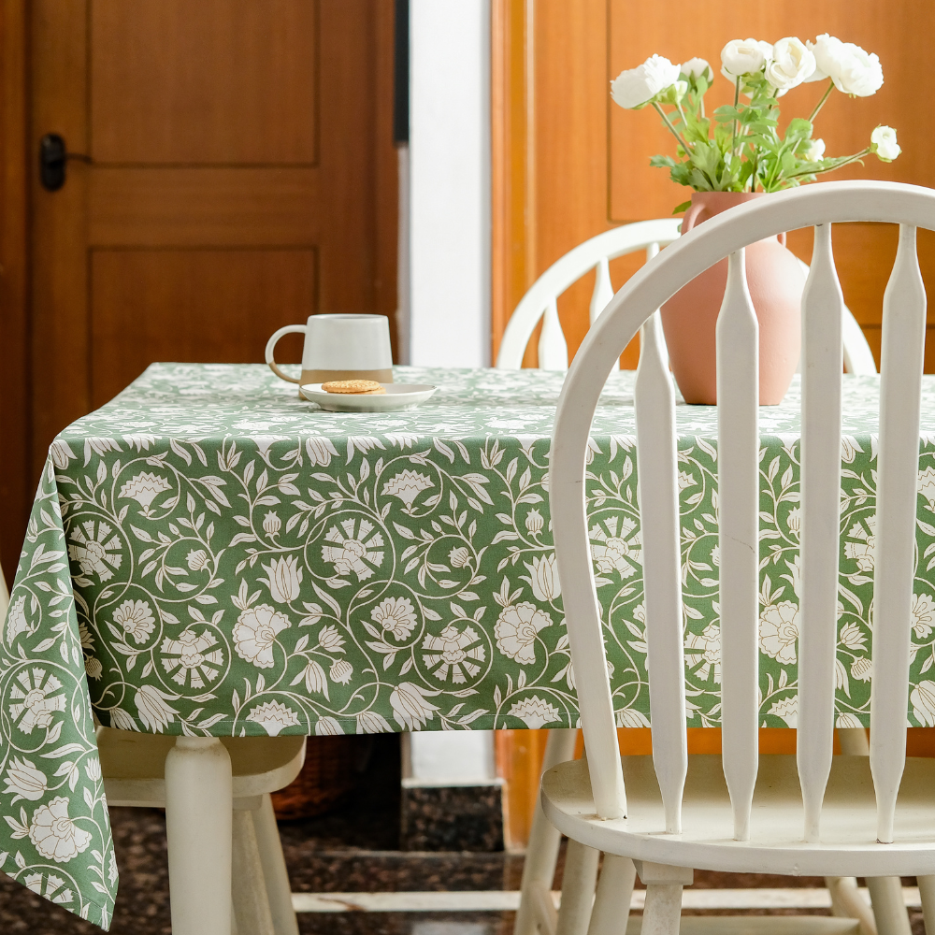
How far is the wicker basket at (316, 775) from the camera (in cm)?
400.2
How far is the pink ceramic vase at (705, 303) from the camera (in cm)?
305.6
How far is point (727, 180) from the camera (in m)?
3.05
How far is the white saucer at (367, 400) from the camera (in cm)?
300.9
